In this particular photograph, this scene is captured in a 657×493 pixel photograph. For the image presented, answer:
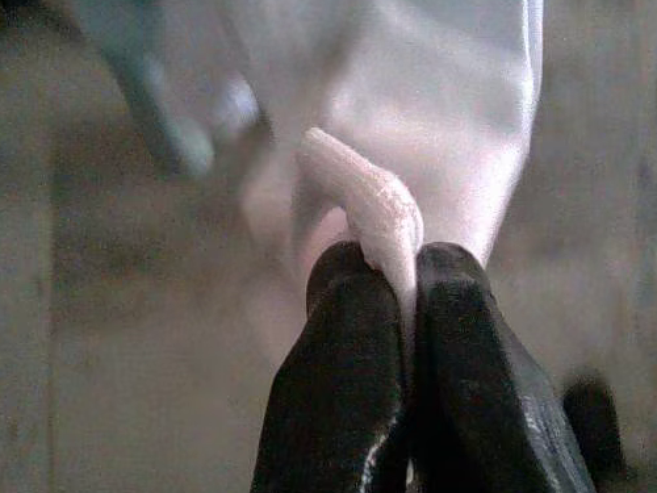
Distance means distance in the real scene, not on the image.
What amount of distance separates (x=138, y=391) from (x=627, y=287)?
60.7 cm

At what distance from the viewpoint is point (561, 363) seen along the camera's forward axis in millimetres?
638

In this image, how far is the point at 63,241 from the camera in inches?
26.85

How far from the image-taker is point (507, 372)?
0.061m

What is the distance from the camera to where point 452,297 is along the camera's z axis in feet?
0.230

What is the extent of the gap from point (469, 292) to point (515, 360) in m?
0.011

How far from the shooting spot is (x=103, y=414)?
2.116 ft

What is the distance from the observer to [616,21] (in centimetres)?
72.1

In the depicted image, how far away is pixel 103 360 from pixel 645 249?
68.2 cm

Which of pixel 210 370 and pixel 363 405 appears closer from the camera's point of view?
pixel 363 405

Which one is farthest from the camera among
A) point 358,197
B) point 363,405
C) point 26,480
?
point 26,480

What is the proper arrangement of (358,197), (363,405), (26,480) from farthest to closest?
(26,480) → (358,197) → (363,405)

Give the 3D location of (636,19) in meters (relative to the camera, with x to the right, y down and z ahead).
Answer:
(0.433, -0.320, 0.724)

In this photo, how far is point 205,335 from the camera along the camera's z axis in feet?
2.121

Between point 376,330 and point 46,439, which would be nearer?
point 376,330

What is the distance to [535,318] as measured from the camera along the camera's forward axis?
2.118ft

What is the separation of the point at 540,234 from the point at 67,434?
0.614 metres

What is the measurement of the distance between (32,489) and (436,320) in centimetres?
72.2

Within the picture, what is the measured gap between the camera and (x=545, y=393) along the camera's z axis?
6.2cm

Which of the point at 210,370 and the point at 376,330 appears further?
the point at 210,370

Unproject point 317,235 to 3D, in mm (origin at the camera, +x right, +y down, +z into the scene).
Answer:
(-2, -2, 97)

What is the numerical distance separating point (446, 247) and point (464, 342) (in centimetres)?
2.0

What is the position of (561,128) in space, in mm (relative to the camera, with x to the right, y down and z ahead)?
(306, -155, 685)
